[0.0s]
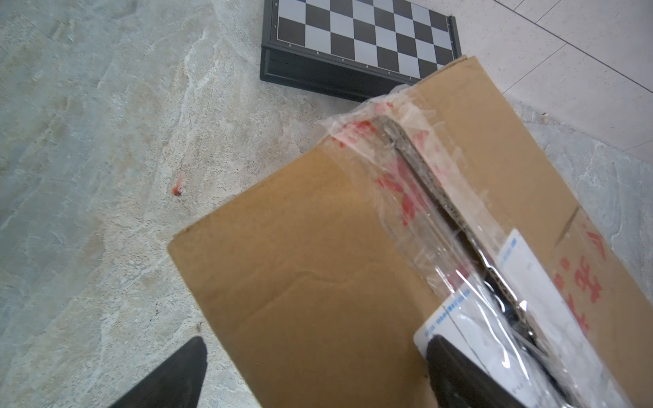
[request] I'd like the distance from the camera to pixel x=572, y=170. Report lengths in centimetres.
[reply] 36.6 cm
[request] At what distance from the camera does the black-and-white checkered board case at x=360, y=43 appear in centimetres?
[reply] 25.0 cm
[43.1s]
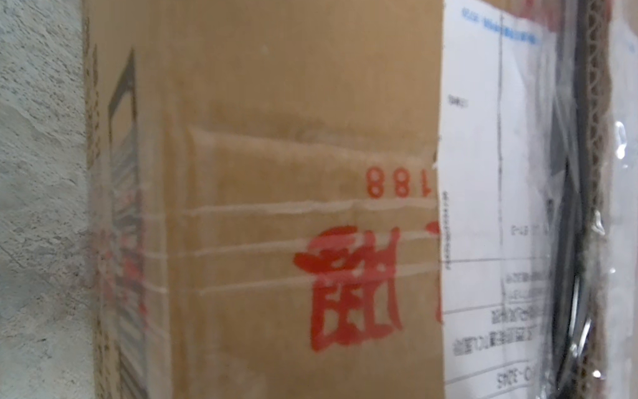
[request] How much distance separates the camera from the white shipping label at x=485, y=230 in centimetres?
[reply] 9.2 cm
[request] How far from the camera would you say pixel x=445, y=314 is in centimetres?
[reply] 8.3 cm
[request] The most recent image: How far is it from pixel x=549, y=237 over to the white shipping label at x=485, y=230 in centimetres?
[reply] 2.5 cm
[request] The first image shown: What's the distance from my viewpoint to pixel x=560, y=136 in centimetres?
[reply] 37.8 cm
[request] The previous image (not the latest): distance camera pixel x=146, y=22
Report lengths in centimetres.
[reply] 23.0 cm
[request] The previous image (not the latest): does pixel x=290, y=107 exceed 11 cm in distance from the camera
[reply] Yes
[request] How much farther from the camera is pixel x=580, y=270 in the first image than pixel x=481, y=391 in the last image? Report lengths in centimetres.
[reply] 3.7 cm
